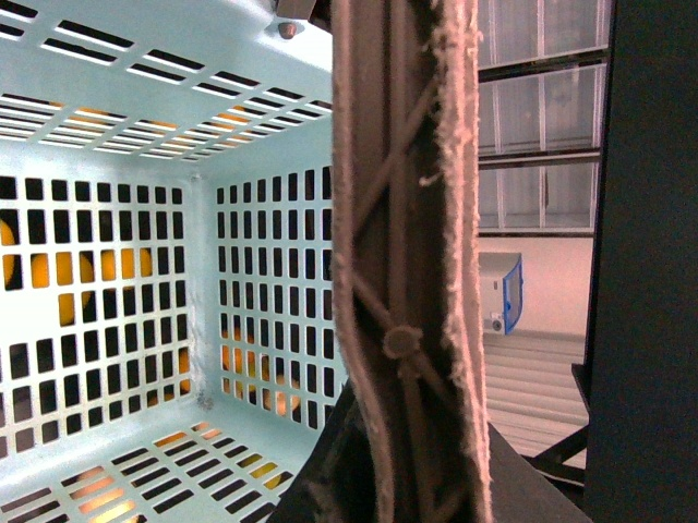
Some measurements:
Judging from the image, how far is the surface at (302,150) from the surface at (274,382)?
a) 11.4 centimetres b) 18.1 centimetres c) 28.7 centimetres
b
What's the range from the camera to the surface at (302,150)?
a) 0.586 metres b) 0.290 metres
b
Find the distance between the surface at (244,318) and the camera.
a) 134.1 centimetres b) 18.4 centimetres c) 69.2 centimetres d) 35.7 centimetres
d
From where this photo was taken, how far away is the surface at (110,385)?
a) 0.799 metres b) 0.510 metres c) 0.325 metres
c
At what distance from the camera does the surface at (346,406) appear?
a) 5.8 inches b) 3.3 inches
b
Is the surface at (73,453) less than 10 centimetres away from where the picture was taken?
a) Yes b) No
b
